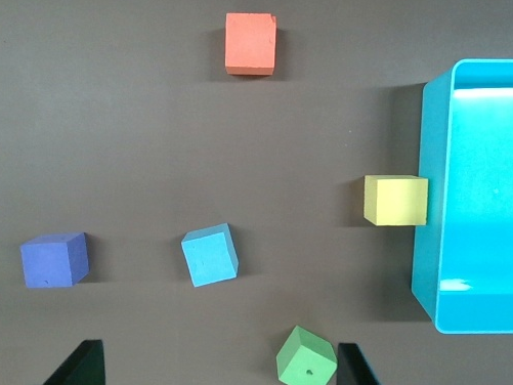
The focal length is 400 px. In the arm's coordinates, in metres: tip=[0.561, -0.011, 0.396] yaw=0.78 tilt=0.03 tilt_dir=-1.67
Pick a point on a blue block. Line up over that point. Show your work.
Blue block: pixel (208, 247)
Going straight down, the gripper lands at: (245, 212)
Offset right in the image ≈ -0.047 m
Offset up in the image ≈ -0.036 m
Image right, in the arm's axes = (cos(yaw), sin(yaw)) = (cos(0.78), sin(0.78)) = (0.711, 0.703)
Image up, in the arm's axes = (-sin(yaw), cos(yaw)) = (-0.703, 0.711)
Move = offset right × image right + offset up × image up = -0.047 × (0.711, 0.703) + (-0.036) × (-0.703, 0.711) = (-0.008, -0.059) m
Target = tip + move = (0.561, -0.011) + (-0.008, -0.059) = (0.553, -0.070) m
Distance to move = √((-0.008)² + (-0.059)²) = 0.060 m
Lined up before moving (within 0.02 m)? 0.060 ≥ 0.02, so no
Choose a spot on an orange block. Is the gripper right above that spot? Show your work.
Orange block: pixel (251, 32)
Going straight down, the gripper lands at: (245, 212)
Offset right in the image ≈ 0.012 m
Offset up in the image ≈ 0.224 m
Image right, in the arm's axes = (cos(yaw), sin(yaw)) = (cos(0.78), sin(0.78)) = (0.711, 0.703)
Image up, in the arm's axes = (-sin(yaw), cos(yaw)) = (-0.703, 0.711)
Move = offset right × image right + offset up × image up = 0.012 × (0.711, 0.703) + 0.224 × (-0.703, 0.711) = (-0.149, 0.168) m
Target = tip + move = (0.561, -0.011) + (-0.149, 0.168) = (0.412, 0.157) m
Distance to move = √((-0.149)² + 0.168²) = 0.225 m
Lined up (within 0.02 m)? 0.225 ≥ 0.02, so no
